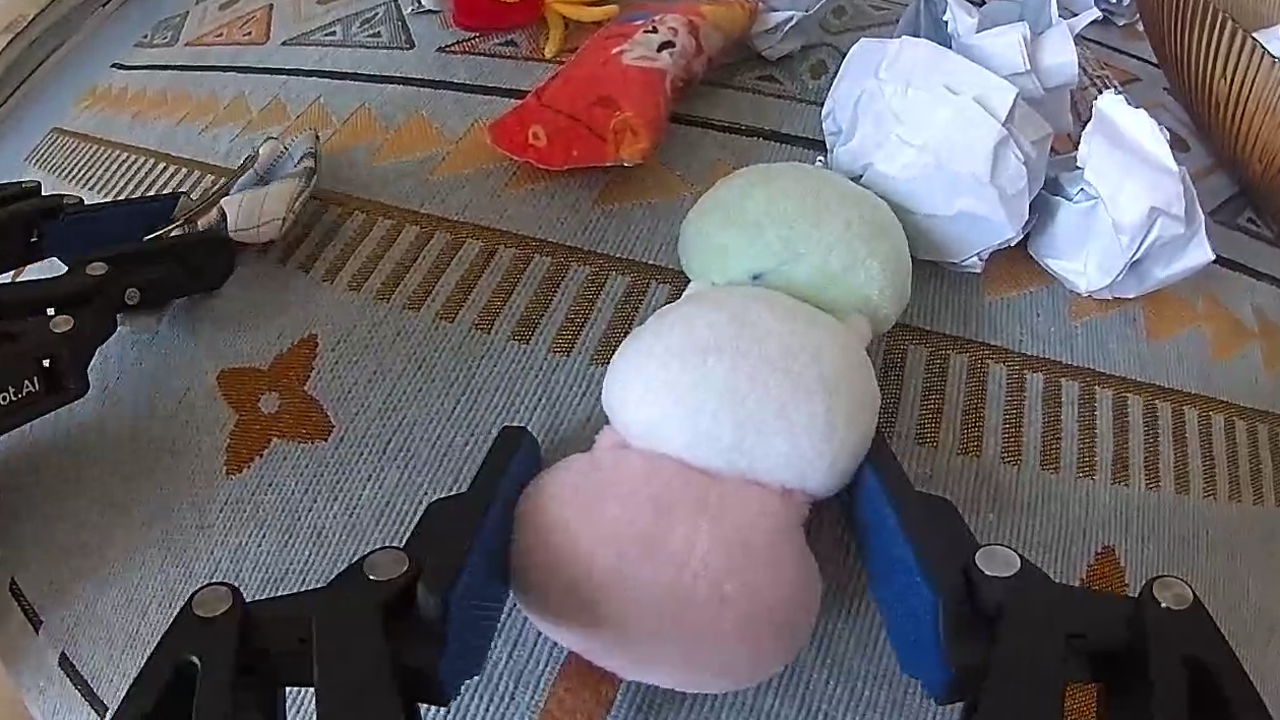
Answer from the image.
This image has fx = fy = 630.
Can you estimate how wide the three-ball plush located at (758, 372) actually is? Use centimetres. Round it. 5 centimetres, roughly.
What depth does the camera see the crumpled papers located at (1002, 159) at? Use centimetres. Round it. 12 centimetres.
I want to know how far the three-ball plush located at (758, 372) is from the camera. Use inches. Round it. Close to 4 inches.
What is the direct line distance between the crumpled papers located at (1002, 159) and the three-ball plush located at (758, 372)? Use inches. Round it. It comes to 3 inches.
